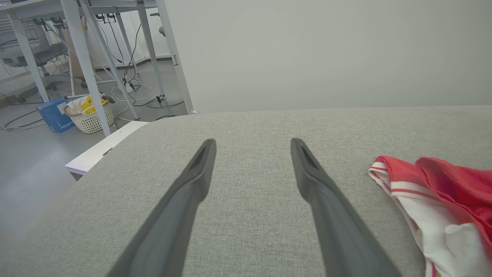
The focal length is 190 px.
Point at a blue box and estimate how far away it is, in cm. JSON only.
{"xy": [59, 121], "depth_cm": 131.7}
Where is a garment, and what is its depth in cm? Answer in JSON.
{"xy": [416, 184], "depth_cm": 19.2}
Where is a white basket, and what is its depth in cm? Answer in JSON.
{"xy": [86, 121], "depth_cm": 122.5}
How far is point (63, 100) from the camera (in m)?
1.32
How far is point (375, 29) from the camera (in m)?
0.50
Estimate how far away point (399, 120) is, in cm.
34.3
